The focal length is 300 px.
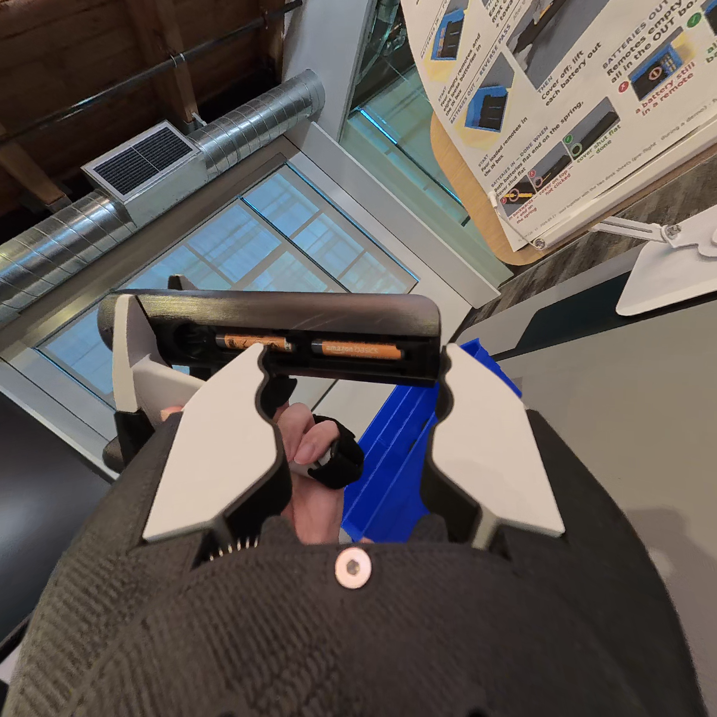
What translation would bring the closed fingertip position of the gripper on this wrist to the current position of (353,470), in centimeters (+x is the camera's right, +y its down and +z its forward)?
(-0.2, 7.4, 3.5)

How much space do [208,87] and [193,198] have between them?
0.976 m

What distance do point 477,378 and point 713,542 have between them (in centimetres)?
20.6

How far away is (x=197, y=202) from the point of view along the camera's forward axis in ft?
9.696

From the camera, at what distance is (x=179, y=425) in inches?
3.29

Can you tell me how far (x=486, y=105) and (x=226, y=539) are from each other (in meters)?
0.450

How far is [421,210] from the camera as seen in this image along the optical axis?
3.374 metres

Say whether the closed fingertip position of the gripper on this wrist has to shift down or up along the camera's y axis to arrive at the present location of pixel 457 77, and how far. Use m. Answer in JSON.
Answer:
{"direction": "up", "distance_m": 0.316}

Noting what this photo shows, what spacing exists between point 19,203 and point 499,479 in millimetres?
3482

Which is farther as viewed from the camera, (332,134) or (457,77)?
(332,134)

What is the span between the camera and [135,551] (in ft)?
0.185

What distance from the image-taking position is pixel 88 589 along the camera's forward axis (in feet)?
0.168

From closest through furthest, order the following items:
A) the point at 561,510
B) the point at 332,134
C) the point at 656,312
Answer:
the point at 561,510 < the point at 656,312 < the point at 332,134

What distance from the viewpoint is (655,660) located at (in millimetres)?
44

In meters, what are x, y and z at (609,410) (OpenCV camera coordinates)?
(0.242, 0.050, 0.290)

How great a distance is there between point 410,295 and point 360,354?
34mm

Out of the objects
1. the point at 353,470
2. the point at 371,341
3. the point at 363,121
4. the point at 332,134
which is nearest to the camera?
the point at 371,341

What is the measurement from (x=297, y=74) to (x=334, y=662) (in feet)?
13.300

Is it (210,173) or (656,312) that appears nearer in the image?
(656,312)

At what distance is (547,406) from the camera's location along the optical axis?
0.363 metres

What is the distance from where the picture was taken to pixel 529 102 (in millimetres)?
299

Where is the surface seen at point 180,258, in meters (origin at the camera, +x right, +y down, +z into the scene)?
(-1.715, -0.957, 2.894)

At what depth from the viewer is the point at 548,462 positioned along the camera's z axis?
73mm

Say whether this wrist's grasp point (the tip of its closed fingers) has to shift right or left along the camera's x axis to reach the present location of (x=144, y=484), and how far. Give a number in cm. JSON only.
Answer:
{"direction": "left", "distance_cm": 4.7}

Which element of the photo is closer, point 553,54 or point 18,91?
point 553,54

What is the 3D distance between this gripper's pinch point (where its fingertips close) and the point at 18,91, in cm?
310.3

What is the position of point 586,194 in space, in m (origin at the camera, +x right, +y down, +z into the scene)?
(0.220, -0.159, 0.291)
